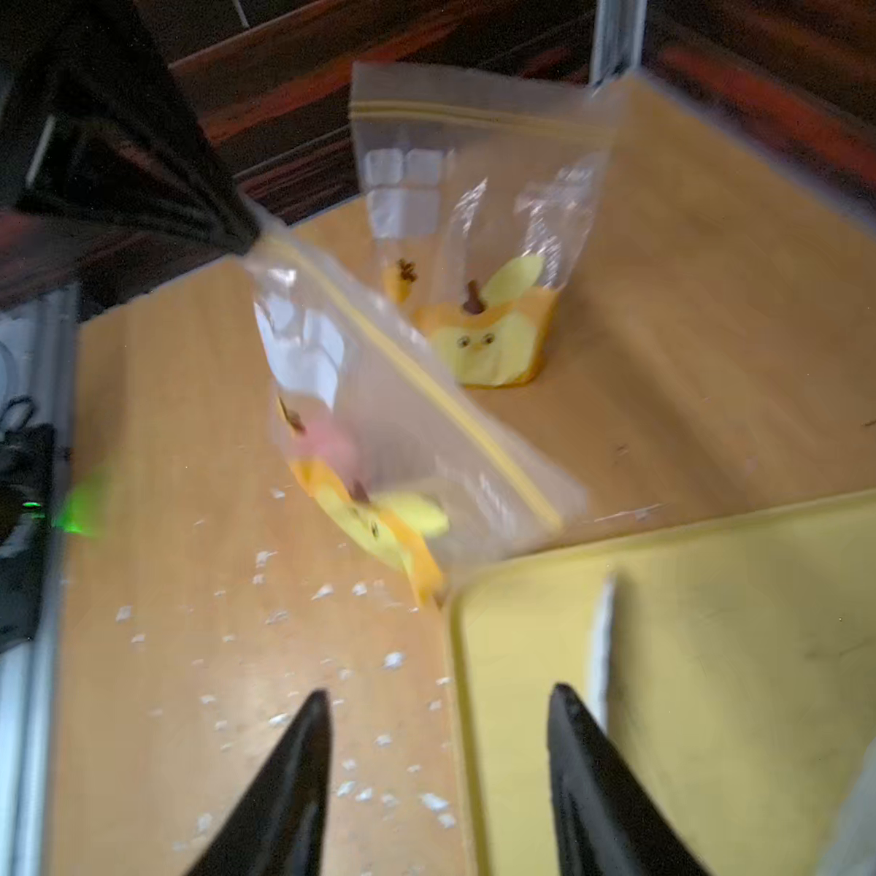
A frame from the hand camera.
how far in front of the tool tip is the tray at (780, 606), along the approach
Depth-wise, along the approach, the tray at (780, 606) lies in front of the fingers by 14.6 centimeters.
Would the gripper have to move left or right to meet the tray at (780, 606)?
The tray at (780, 606) lies to the gripper's right.
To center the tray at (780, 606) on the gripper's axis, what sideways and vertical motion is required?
To line the gripper up with the tray at (780, 606) in its own frame, it should move 19.6 centimeters right and 11.6 centimeters down.
